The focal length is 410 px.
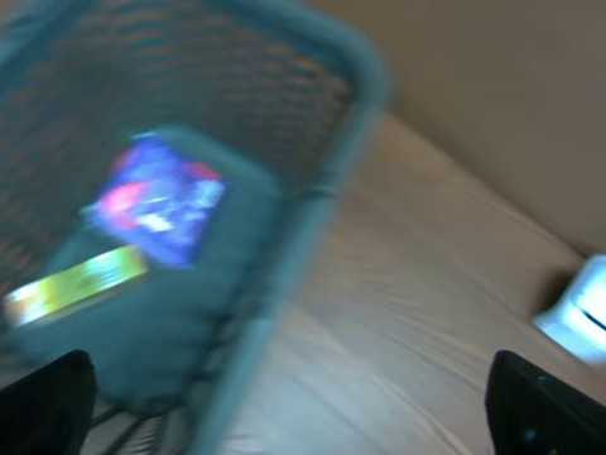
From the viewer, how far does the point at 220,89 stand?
502 millimetres

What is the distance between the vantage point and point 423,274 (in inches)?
24.72

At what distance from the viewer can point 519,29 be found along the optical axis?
0.533m

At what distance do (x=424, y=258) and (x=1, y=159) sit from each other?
0.550m

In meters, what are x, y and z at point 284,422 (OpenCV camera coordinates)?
(-0.023, 0.244, 0.510)

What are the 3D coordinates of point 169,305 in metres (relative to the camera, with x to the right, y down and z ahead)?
(-0.165, 0.096, 0.501)

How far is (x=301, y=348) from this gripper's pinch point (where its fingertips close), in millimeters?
470

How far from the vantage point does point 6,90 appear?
12.96 inches

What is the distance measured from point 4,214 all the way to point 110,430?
0.815 feet

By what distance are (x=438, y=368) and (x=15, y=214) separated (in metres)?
0.554

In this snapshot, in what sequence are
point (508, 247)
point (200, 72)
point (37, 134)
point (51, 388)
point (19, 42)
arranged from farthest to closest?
point (508, 247) → point (200, 72) → point (37, 134) → point (19, 42) → point (51, 388)

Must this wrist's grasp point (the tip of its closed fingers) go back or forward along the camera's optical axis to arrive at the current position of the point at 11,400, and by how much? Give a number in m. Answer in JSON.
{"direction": "back", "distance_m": 0.027}

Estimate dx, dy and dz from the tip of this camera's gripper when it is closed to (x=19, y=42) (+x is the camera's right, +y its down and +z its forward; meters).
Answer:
(-0.226, -0.185, 0.227)

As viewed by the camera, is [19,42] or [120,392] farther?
[120,392]

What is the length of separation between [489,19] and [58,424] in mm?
634

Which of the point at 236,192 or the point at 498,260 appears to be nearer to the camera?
the point at 236,192

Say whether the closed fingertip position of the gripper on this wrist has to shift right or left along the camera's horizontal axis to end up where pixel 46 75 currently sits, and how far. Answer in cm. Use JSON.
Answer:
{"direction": "left", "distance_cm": 22.9}

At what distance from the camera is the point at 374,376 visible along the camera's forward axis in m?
0.556

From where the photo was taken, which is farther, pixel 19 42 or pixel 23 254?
pixel 23 254

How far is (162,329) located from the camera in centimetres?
48.9

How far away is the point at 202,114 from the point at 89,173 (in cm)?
16.6

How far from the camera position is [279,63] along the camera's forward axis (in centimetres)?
43.6

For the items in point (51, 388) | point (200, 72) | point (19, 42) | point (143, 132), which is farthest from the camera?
point (143, 132)

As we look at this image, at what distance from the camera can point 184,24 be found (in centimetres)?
44.3

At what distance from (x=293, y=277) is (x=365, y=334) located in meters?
0.315

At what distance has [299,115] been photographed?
0.477 metres

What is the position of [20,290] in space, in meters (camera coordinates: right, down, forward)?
(-0.300, 0.067, 0.420)
